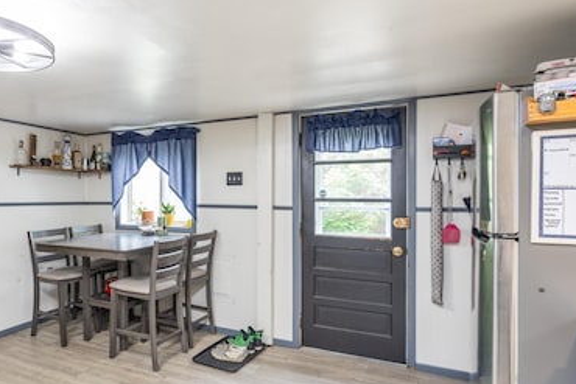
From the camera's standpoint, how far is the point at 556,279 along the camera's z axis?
62.2 inches

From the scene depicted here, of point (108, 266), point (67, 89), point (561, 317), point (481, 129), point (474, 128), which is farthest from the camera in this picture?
point (108, 266)

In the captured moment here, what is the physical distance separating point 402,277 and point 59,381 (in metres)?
2.66

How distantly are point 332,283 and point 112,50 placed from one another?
8.21 ft

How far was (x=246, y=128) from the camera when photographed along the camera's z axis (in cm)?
373

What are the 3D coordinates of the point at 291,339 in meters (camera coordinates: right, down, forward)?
(0.00, 1.29, 3.52)

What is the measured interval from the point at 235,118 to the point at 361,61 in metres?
1.72

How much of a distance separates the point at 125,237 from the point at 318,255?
1877 mm

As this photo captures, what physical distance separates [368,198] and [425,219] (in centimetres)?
45

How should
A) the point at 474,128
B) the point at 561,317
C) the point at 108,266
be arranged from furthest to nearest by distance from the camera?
the point at 108,266, the point at 474,128, the point at 561,317

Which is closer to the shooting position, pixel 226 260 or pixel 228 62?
pixel 228 62

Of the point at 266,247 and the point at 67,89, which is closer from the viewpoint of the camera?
the point at 67,89

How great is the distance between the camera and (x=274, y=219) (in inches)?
142

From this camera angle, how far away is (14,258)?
3.46m

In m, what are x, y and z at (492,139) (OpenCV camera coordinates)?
(0.74, -0.20, 1.68)

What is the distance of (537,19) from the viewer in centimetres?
186

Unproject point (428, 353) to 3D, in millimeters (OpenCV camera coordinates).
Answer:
(1007, 1217, 3221)

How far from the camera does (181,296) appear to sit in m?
3.29

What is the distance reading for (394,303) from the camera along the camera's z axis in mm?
3325

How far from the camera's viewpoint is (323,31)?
1.82 meters

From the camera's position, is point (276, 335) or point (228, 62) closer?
point (228, 62)

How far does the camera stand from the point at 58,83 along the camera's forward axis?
7.75 feet

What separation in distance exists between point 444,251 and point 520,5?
1882mm
